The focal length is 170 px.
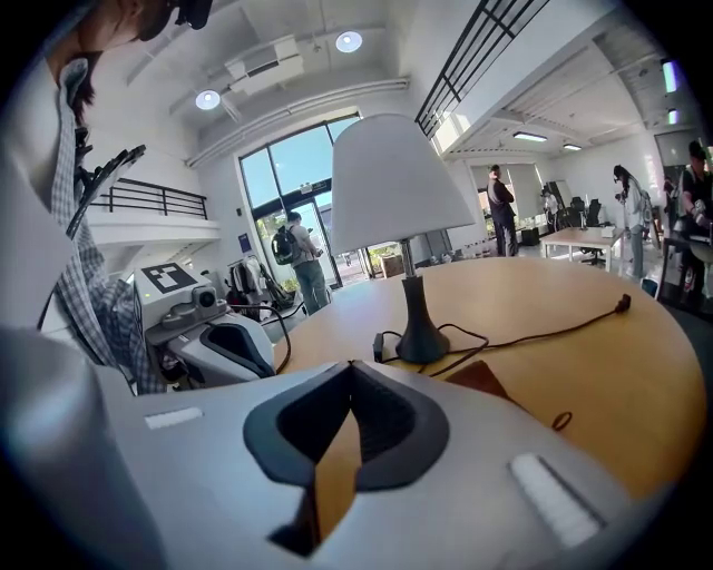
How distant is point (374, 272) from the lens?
12.931 feet

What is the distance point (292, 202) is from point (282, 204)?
0.255m

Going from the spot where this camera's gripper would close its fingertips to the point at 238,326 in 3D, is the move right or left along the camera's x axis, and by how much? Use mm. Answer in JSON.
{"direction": "left", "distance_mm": 108}

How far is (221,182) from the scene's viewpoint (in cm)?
329.8

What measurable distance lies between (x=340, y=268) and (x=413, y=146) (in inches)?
152.23

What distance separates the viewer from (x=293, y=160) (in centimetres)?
343.1

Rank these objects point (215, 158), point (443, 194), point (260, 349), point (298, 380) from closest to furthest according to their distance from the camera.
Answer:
point (298, 380) < point (260, 349) < point (443, 194) < point (215, 158)

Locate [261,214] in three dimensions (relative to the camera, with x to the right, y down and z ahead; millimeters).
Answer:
(-2291, -1643, 3714)

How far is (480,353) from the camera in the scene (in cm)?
20.7

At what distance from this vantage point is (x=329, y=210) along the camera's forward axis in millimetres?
3700

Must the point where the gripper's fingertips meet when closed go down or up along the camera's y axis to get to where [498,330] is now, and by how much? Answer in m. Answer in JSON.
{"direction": "down", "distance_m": 0.033}

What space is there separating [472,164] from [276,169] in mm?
4763

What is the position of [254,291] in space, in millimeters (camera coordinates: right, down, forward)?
(-2251, 241, 3501)

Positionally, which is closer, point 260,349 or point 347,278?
point 260,349

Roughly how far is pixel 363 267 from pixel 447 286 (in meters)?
3.478

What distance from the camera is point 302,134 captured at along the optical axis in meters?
3.275

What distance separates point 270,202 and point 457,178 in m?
4.480

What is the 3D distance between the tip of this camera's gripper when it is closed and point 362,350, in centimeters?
24.4

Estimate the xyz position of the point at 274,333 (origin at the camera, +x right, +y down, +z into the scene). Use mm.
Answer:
(-1284, 860, 2522)

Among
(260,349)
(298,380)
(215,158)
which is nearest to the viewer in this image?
(298,380)

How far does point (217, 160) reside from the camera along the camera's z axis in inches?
124.52

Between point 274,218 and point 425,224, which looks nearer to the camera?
point 425,224

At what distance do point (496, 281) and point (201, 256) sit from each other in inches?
223.05

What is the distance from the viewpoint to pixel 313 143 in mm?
3331

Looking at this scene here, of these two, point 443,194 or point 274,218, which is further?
point 274,218

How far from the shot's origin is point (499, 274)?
0.431m

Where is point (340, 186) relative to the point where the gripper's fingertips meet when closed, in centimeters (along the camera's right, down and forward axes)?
(-0.8, -15.7, 6.5)
